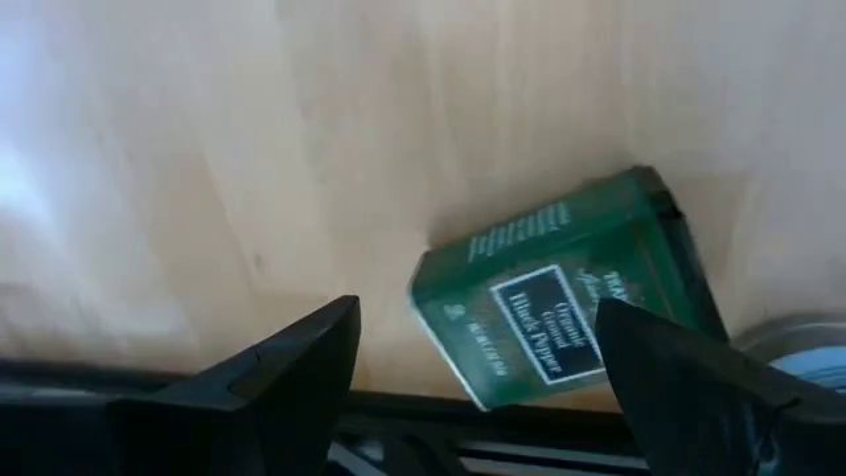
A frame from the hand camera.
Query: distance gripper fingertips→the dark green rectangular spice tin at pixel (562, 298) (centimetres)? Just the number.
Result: 3.1
